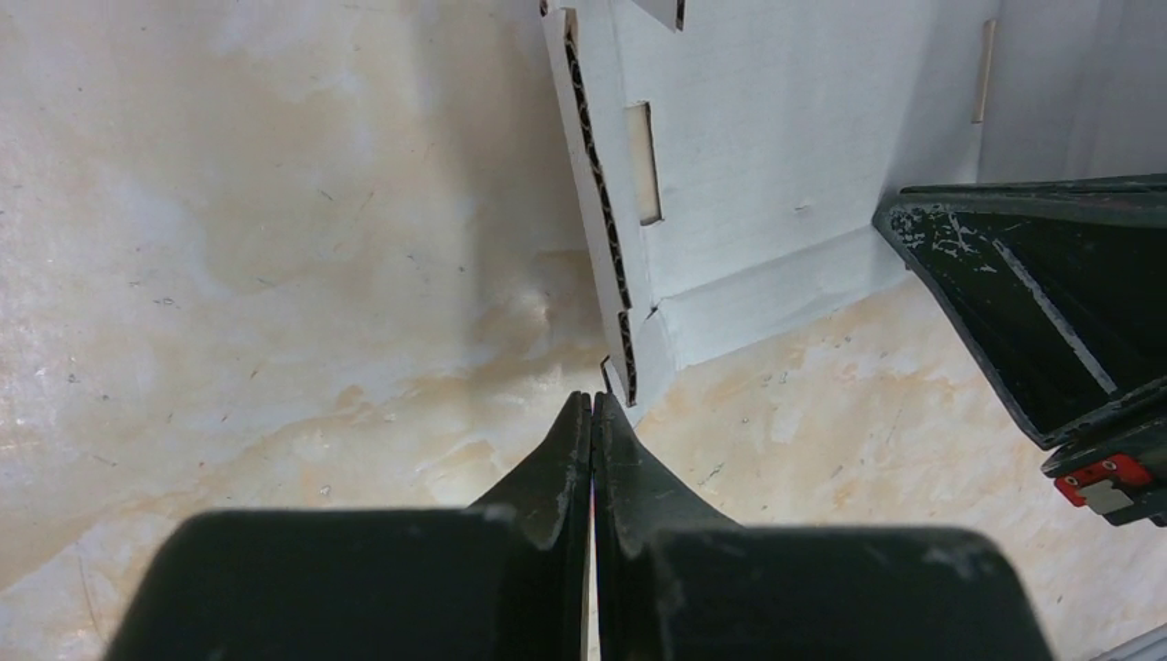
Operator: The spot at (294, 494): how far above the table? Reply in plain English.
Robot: Relative to the table, the height of the spot at (294, 494) is 0.0 cm.
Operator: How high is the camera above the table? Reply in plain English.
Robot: The lens's height over the table is 13.7 cm.
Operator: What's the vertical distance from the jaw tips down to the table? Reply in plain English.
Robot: To bring its tips level with the table, the hand must descend 1.8 cm.
